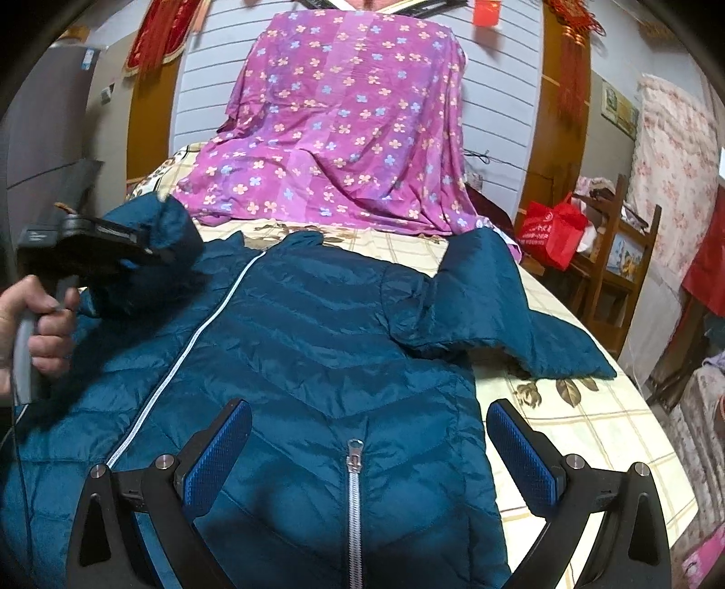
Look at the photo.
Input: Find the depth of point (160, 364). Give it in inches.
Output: 8.4
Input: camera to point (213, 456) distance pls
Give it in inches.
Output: 2.8
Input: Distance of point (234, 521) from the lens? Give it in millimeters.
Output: 119
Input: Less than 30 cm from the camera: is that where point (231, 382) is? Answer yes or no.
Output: yes
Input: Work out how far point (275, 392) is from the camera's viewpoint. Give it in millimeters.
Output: 213
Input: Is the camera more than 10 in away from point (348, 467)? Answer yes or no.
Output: no
